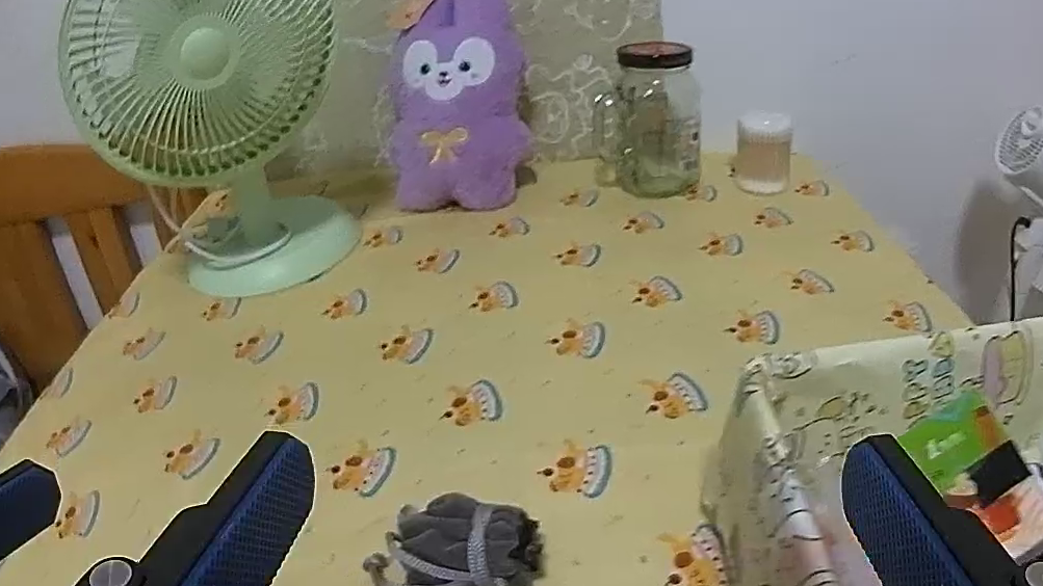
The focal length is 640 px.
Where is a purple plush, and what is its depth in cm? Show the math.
Position in the image: (457, 68)
Edges: (394, 99), (517, 97)
Size in the image = sqrt((517 - 394)^2 + (99 - 97)^2) = 123 px
True size: about 11.9 cm
Distance = focal length * true size / size in the image = 640 * 11.9 / 123 = 61.9 cm
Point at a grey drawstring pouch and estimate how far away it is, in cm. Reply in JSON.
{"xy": [463, 551], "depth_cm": 23.7}
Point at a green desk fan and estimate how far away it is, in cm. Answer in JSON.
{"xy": [197, 25], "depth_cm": 35.1}
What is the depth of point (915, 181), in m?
0.746
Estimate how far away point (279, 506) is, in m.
0.092
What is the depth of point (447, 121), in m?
0.574
